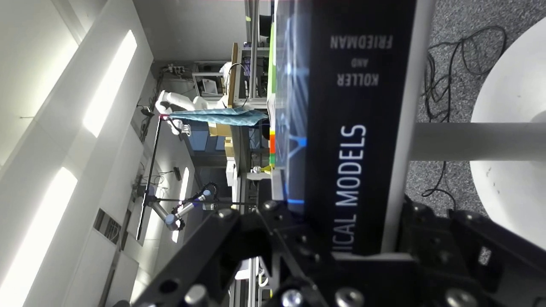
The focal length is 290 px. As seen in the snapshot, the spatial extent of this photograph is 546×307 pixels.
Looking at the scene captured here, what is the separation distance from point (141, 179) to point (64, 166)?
183.2cm

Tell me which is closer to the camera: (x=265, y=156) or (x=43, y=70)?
(x=43, y=70)

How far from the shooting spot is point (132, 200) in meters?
3.98

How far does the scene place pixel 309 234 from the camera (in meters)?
0.10

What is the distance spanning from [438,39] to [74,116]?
275.8cm

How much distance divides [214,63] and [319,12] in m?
5.20

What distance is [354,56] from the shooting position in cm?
9.6

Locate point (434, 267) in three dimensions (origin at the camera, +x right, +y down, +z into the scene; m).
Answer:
(0.048, 0.033, 0.084)

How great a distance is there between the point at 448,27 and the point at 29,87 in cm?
307.3

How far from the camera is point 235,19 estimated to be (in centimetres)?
435.6

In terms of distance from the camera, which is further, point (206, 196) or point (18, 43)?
point (206, 196)

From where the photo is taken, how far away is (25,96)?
2.47 metres

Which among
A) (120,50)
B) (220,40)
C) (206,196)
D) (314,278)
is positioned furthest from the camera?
(220,40)

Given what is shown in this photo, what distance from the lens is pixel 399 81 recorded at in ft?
0.33

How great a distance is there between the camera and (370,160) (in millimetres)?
109

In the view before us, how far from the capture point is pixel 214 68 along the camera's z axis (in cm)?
501.1

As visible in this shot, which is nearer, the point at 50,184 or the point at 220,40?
the point at 50,184

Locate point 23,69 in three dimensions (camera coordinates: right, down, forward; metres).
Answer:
(-2.047, -0.697, 2.442)

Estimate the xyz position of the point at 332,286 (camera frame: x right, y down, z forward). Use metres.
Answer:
(0.017, 0.036, 0.078)

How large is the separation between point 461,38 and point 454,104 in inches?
10.09

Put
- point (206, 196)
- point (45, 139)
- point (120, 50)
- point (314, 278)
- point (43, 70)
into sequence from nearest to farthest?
point (314, 278), point (45, 139), point (43, 70), point (120, 50), point (206, 196)

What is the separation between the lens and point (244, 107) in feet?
7.11
